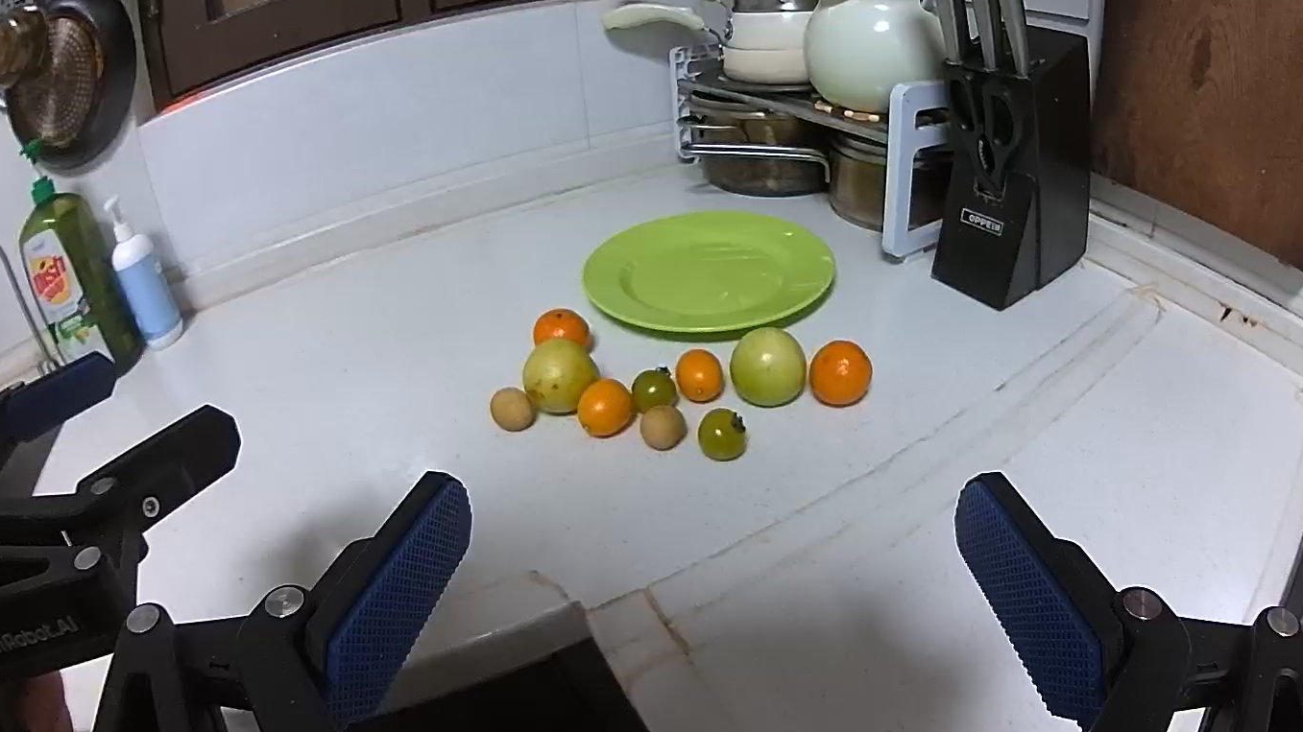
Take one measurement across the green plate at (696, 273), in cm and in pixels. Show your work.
Physical span ≈ 22.0 cm
Opposite edges: (583, 273), (834, 273)
Span in the image = 834 − 583 = 251 px
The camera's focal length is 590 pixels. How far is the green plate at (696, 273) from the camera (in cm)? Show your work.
Distance = focal length × physical span / span in the image = 590 × 22.0 / 251 = 51.7 cm
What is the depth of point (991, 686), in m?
0.20
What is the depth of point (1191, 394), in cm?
34.5
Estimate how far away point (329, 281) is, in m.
0.57
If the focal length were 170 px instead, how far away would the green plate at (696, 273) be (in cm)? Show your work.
Distance = focal length × physical span / span in the image = 170 × 22.0 / 251 = 14.9 cm
